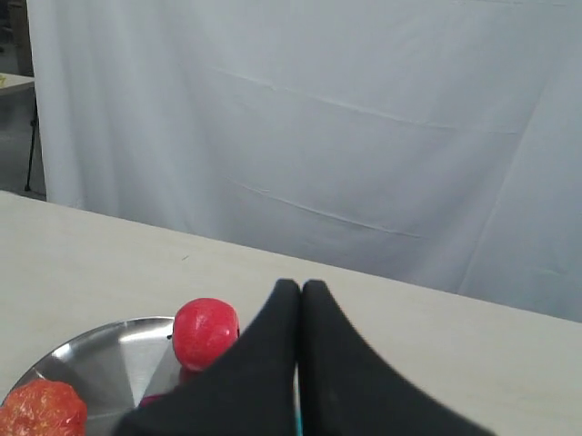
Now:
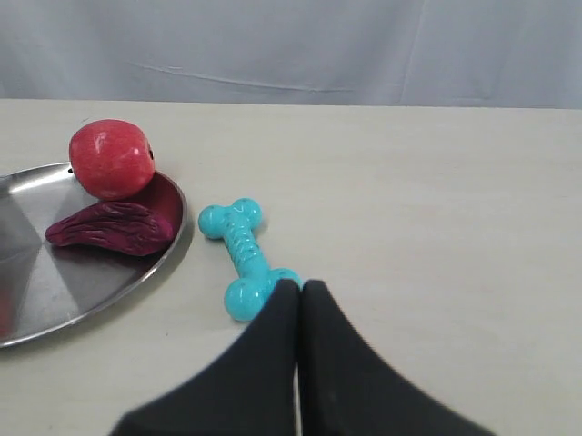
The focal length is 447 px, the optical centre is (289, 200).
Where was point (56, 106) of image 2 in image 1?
[162, 237]
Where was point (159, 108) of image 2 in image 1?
[247, 254]
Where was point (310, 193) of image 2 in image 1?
hidden
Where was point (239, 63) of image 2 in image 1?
[322, 198]
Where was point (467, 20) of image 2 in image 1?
[548, 199]
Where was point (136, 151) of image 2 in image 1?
[227, 332]
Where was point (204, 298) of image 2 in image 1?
out of view
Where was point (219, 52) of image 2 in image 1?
[305, 187]
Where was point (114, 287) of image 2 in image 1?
out of view
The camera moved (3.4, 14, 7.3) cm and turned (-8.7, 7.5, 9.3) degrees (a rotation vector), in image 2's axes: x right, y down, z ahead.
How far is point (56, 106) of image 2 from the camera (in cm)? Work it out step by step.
Same point in image 1: (162, 237)
Lens distortion: small
Corrected for the turn = (162, 237) rotated by (8.7, -7.5, -9.3) degrees = (99, 195)
Parallax in y = 195 - 106 = 89 px
Pixels from centre = 195 - 200 = -5 px
Depth = (focal length · move down - pixels from centre · move ahead) / parallax = (447 · 14 - (-5) · 7.3) / 89 = (6258 - (-36.5)) / 89 = 6294.5 / 89 = 70.7 cm
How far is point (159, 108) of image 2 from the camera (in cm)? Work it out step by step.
Same point in image 1: (247, 254)
Lens distortion: small
Corrected for the turn = (247, 254) rotated by (8.7, -7.5, -9.3) degrees = (192, 197)
Parallax in y = 197 - 108 = 89 px
Pixels from centre = 197 - 200 = -3 px
Depth = (focal length · move down - pixels from centre · move ahead) / parallax = (447 · 14 - (-3) · 7.3) / 89 = (6258 - (-21.9)) / 89 = 6279.9 / 89 = 70.6 cm
